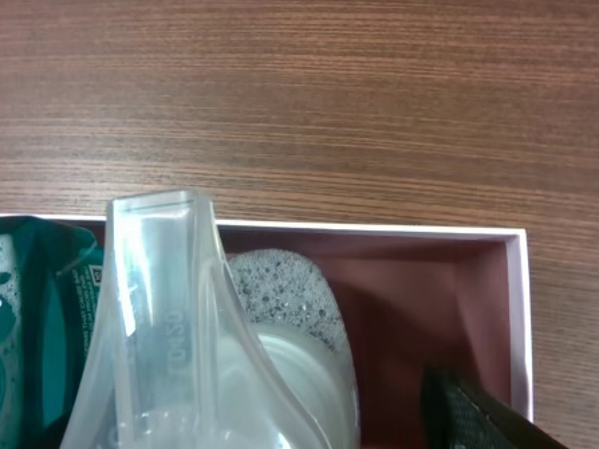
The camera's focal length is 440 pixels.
Operator: is the point at (x=413, y=397) further away than 40cm from cam
Robot: no
Operator: What's the distance between the point at (x=122, y=162) and the point at (x=413, y=397), in cm? Round it.
Robot: 20cm
Operator: If you measured from the camera, how much farther would the point at (x=122, y=162) be than the point at (x=404, y=350), in cm? Round it.
Robot: 4cm
